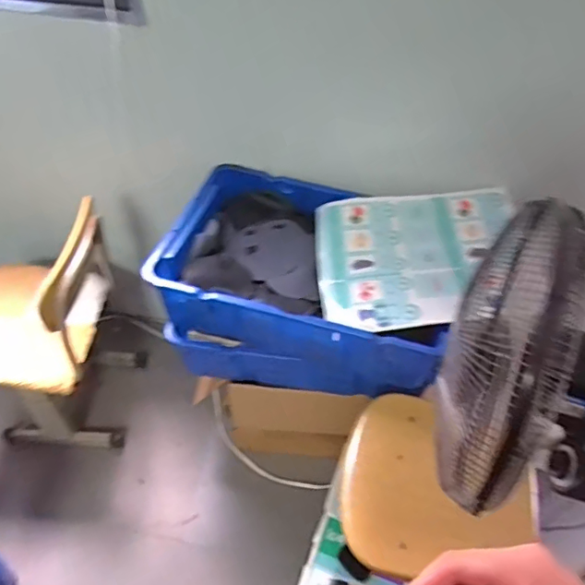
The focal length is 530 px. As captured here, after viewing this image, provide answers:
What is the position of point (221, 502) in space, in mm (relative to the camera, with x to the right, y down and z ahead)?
(-210, 624, 1582)

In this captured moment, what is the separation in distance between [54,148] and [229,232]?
0.601 m

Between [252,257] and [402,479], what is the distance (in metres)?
0.597

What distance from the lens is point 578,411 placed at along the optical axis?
67.4cm

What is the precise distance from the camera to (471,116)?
55.28 inches

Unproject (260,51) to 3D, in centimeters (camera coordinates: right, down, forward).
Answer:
(-8.8, -66.7, 147.2)

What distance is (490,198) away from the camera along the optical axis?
4.355 feet

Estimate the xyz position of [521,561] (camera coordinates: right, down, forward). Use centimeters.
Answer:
(13.7, 16.1, 31.8)

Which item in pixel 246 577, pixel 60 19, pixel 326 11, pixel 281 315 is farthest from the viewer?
pixel 246 577

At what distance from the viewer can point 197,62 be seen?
146.3 cm

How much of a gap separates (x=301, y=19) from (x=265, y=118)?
290mm

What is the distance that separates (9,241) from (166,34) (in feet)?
3.128

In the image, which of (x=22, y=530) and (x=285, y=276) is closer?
(x=285, y=276)

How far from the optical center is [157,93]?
1472 millimetres

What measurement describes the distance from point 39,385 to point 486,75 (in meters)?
1.343

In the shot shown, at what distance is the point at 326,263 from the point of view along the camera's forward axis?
1.220 meters

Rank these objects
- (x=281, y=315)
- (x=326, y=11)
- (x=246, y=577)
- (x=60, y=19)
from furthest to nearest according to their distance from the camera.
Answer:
(x=246, y=577), (x=326, y=11), (x=60, y=19), (x=281, y=315)

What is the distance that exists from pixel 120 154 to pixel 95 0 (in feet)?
1.365

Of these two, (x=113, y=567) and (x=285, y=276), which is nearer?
(x=285, y=276)

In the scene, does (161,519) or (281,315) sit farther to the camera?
(161,519)

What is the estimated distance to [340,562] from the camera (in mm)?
1257

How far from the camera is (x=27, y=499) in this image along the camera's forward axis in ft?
5.255

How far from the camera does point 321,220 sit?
1.300m
